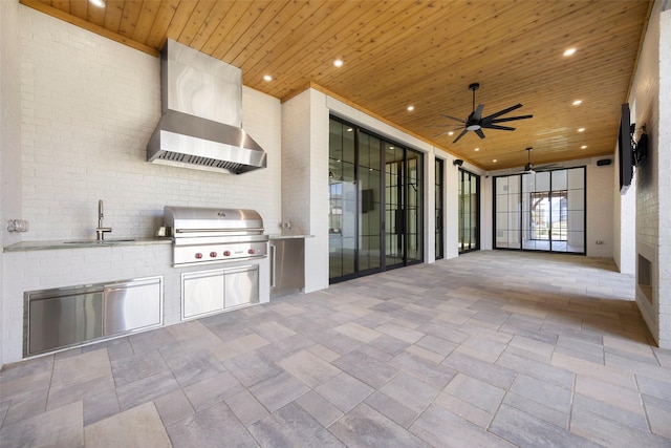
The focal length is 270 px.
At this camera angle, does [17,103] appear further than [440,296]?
No

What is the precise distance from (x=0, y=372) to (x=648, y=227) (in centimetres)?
609

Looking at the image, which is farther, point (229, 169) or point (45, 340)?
point (229, 169)

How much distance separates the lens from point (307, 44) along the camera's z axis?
3.38 metres

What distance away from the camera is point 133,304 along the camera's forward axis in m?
2.72

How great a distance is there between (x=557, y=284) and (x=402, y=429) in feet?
16.0

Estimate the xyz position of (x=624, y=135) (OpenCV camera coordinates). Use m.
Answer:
(2.95, -0.90, 2.72)

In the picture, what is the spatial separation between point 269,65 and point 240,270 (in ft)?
9.61

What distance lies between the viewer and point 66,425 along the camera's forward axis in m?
1.49

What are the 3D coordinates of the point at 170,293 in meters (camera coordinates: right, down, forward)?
(-1.84, 0.77, 2.97)

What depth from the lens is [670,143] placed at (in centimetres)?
243

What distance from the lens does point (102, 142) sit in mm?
3090

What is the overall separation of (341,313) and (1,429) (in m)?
2.64

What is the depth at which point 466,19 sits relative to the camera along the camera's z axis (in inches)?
116

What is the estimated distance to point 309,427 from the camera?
1.47 m

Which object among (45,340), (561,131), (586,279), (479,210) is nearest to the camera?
(45,340)

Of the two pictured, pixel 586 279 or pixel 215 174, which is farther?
pixel 586 279

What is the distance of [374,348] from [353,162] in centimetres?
374

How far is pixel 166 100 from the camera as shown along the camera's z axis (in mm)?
3363

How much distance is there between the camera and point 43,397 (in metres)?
1.74

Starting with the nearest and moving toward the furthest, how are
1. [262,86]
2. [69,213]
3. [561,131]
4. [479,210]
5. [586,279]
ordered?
[69,213], [262,86], [586,279], [561,131], [479,210]

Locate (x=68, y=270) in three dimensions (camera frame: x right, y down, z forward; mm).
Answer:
(-2404, 416, 2402)

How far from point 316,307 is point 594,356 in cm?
275
